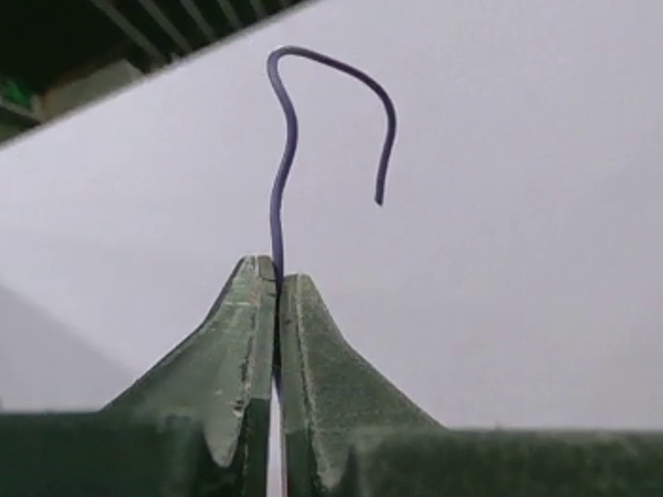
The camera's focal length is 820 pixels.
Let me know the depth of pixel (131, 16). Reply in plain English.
Depth: 338.0 cm.
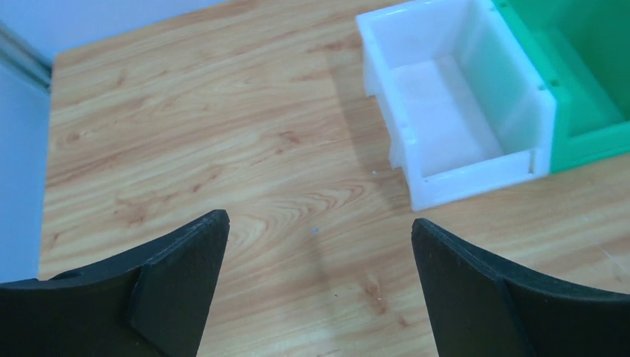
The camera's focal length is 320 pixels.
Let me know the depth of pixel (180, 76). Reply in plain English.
Depth: 40.2 cm.
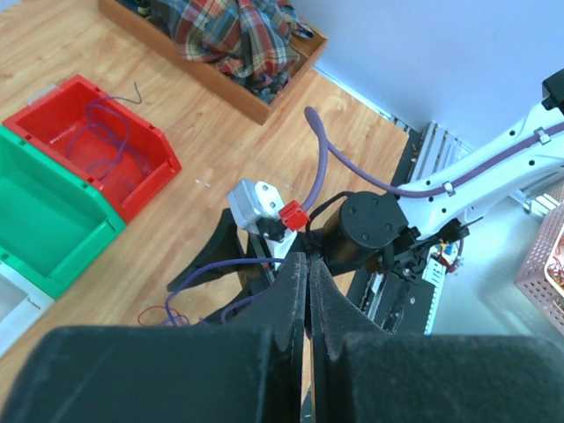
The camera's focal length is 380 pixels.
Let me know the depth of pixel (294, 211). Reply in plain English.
Depth: 31.8 cm.
